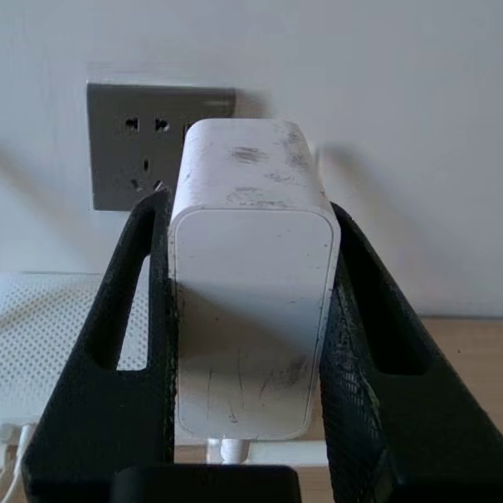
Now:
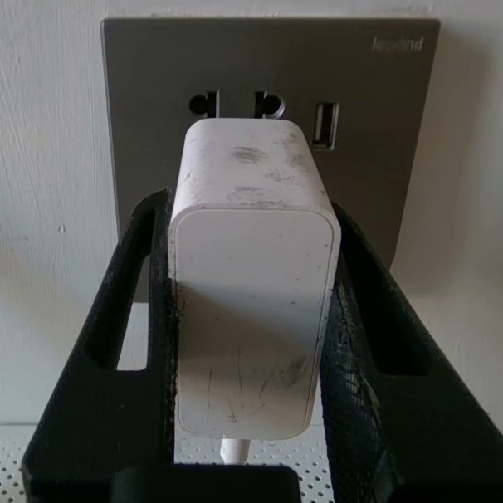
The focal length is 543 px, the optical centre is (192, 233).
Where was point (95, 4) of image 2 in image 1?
[82, 75]
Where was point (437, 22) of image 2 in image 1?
[235, 91]
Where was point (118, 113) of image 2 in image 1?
[93, 125]
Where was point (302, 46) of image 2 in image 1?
[176, 101]
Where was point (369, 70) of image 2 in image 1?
[206, 112]
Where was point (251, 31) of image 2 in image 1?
[153, 94]
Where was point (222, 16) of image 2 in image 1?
[141, 83]
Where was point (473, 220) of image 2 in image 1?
hidden
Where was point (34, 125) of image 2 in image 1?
[51, 126]
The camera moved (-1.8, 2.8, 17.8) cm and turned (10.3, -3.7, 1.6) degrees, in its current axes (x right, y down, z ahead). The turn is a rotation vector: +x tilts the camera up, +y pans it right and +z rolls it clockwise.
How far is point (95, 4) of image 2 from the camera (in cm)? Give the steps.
Same point in image 1: (82, 75)
Lens distortion: small
With the camera's turn undone = (82, 75) rotated by (-10.3, 3.7, -1.6) degrees = (118, 180)
Disparity in y = 180 − 4 = 176 px
Pixels from centre = 180 − 233 = -53 px
Depth = (focal length × move down − pixels from centre × move ahead) ÷ disparity = (543 × 2.8 − (-53) × 17.8) ÷ 176 = (1520.4 − (-943.4)) ÷ 176 = 2463.8 ÷ 176 = 14.0 cm
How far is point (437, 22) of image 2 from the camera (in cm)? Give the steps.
Same point in image 1: (235, 91)
Lens distortion: small
With the camera's turn undone = (235, 91) rotated by (-10.3, 3.7, -1.6) degrees = (266, 189)
Disparity in x = 266 − 437 = -171 px
Pixels from centre = 266 − 192 = 74 px
Depth = (focal length × move right − pixels from centre × move ahead) ÷ disparity = (543 × (-1.8) − 74 × 17.8) ÷ (-171) = (-977.4 − 1317.2) ÷ (-171) = -2294.6 ÷ (-171) = 13.4 cm
